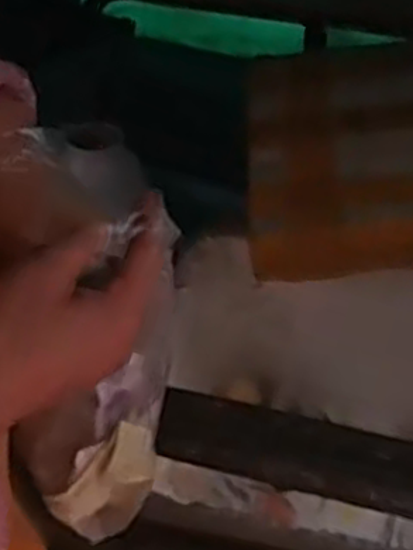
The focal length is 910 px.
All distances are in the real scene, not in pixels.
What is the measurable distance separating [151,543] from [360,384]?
0.449 meters

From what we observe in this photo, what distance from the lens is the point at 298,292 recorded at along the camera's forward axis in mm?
970

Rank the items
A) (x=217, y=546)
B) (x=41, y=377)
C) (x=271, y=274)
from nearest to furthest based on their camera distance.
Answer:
(x=41, y=377) → (x=217, y=546) → (x=271, y=274)

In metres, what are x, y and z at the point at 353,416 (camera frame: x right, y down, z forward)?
(0.182, 0.175, 1.129)

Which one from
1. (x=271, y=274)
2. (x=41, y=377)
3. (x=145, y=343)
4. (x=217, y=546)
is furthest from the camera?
(x=271, y=274)

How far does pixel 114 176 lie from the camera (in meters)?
1.050

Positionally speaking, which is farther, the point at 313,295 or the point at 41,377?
the point at 313,295

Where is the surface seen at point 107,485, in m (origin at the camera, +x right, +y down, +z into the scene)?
(-0.059, 0.127, 0.570)

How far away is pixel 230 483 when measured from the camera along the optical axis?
105.0 cm

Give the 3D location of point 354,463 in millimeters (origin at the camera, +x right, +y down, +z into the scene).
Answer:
(96, 121, 590)

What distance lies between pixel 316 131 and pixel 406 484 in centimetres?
59.7

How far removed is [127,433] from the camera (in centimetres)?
55.7

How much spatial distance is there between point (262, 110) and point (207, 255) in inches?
7.84

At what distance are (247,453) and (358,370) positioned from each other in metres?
0.535

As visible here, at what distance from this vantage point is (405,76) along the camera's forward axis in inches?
46.41

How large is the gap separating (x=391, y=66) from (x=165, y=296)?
2.518ft

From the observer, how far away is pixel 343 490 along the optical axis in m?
0.594

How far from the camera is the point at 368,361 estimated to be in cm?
110.5

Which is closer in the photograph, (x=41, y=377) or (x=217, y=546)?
(x=41, y=377)

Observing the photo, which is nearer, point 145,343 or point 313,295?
point 145,343

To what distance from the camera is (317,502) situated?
1061 mm

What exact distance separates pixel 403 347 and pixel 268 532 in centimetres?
39.6

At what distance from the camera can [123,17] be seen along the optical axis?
61.05 inches
